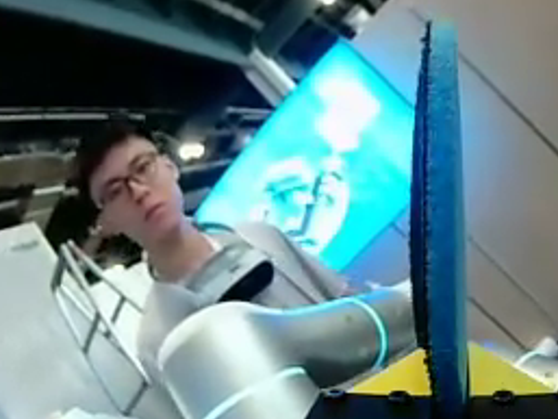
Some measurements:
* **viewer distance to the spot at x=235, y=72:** 8026 mm
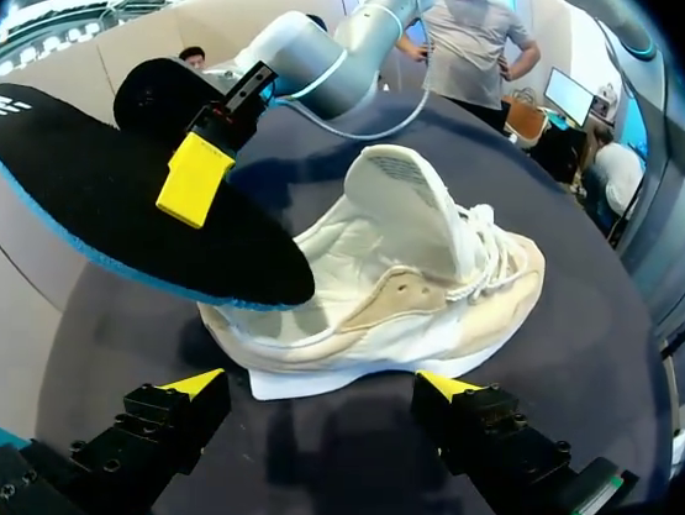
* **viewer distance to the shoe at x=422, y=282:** 123 mm
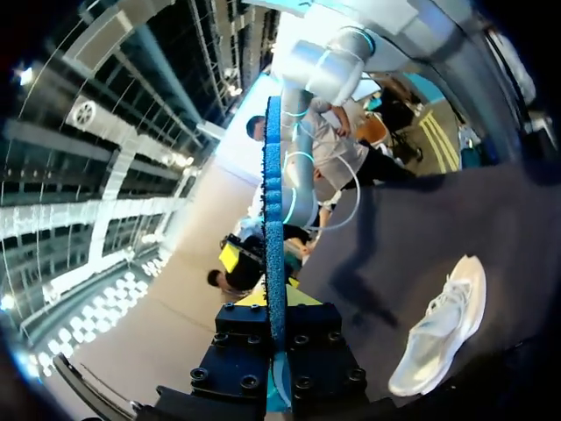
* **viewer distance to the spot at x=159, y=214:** 6089 mm
